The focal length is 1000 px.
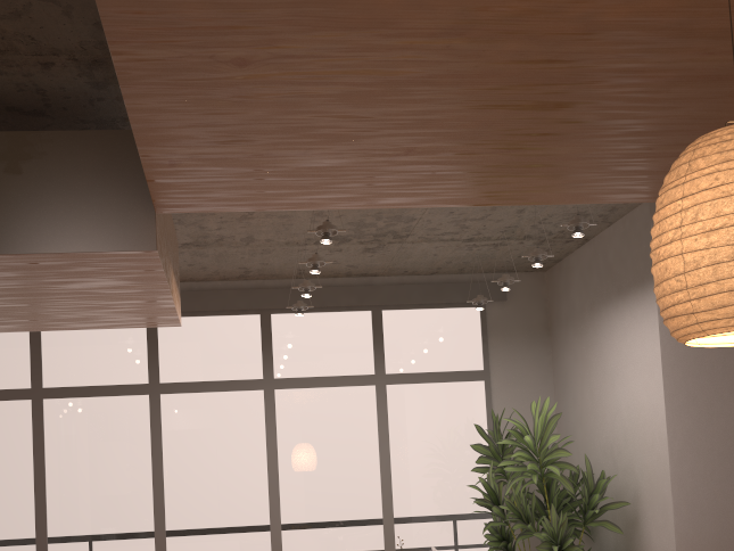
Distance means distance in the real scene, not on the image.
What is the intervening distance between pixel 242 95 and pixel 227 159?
653 mm

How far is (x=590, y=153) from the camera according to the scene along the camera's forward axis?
4235mm

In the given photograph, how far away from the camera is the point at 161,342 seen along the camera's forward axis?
896 centimetres

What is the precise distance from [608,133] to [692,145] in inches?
72.2

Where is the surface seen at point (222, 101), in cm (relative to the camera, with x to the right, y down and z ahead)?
(-48, -57, 346)

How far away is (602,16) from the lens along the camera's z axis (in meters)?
3.03

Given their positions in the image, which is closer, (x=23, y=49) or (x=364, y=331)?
(x=23, y=49)

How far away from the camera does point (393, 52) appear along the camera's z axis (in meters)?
3.18

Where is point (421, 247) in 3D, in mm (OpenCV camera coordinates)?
(445, -220, 8329)

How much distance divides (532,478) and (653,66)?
450 centimetres

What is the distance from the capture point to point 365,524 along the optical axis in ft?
29.0

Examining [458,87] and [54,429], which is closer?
[458,87]

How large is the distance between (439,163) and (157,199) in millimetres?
1257

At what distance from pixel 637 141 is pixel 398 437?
5.36 meters

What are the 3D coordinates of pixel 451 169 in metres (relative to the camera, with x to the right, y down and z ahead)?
(0.35, -0.44, 4.33)

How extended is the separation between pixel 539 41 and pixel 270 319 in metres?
6.22

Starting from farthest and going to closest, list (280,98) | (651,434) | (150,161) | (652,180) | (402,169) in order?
(651,434) → (652,180) → (402,169) → (150,161) → (280,98)

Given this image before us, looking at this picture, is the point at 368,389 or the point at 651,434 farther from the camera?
the point at 368,389

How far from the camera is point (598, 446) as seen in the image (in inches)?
324

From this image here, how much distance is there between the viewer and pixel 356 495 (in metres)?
8.89

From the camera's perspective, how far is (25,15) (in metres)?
4.09

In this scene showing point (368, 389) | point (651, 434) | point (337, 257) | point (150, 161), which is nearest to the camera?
point (150, 161)

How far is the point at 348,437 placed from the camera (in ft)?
29.5
